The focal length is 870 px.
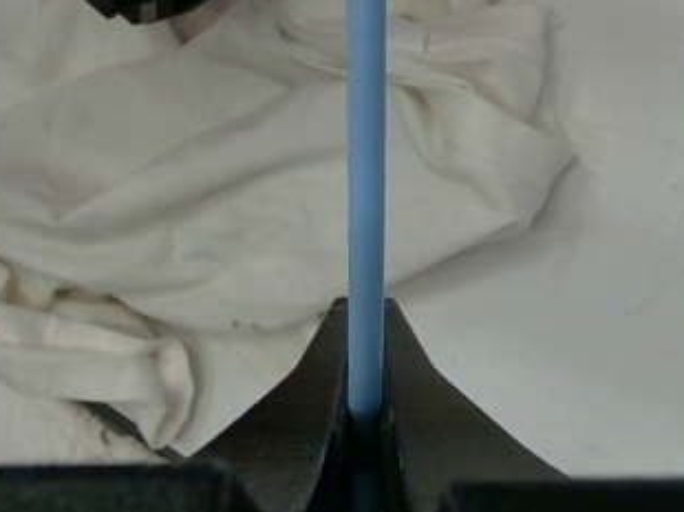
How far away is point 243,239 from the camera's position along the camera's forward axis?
0.416 meters

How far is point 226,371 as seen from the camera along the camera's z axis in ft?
1.488

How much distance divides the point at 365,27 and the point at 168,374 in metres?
0.386

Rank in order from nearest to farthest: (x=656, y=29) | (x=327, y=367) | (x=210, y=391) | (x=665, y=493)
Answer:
(x=665, y=493)
(x=327, y=367)
(x=656, y=29)
(x=210, y=391)

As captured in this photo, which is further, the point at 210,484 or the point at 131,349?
the point at 131,349

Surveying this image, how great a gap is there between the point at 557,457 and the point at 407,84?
0.564ft

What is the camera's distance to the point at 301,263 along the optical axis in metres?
0.402

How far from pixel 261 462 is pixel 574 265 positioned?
31.3cm

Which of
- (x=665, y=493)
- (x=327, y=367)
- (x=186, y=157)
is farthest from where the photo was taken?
(x=186, y=157)

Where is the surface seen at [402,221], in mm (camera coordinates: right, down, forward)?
(27, -16, 385)

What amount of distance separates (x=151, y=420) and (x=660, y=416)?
0.249 m

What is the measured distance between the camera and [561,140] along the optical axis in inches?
15.06

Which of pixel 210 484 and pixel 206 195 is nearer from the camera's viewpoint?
pixel 210 484

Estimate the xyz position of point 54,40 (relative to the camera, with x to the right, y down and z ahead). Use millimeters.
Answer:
(-186, -139, 558)

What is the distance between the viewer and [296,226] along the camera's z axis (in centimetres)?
40.1

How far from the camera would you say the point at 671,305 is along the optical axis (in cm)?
35.2

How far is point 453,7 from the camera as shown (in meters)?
0.401

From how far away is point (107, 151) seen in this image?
43.4 centimetres

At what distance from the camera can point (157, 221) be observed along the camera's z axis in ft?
1.430

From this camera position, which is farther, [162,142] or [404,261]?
[162,142]

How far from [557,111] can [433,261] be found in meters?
0.089

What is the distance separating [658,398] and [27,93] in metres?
0.416

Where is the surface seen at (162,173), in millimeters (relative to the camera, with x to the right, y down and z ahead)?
(-87, -41, 425)
